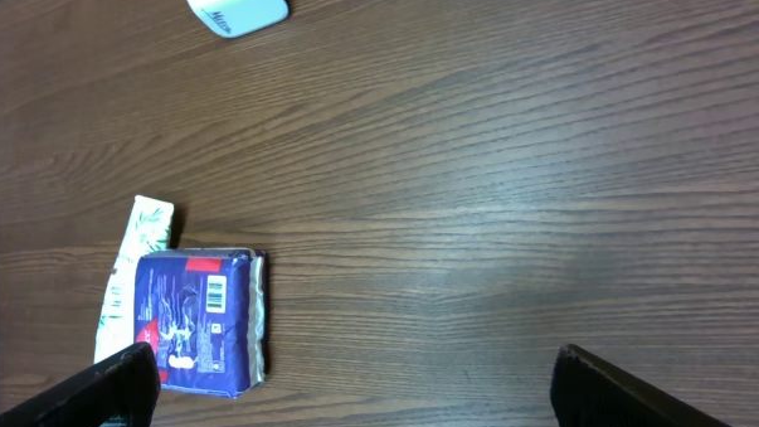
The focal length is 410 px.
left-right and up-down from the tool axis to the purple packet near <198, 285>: left: 14.4 centimetres, then down: 14.3 centimetres
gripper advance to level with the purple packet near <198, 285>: 24.3 centimetres
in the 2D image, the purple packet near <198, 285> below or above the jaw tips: above
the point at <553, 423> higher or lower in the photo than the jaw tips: lower
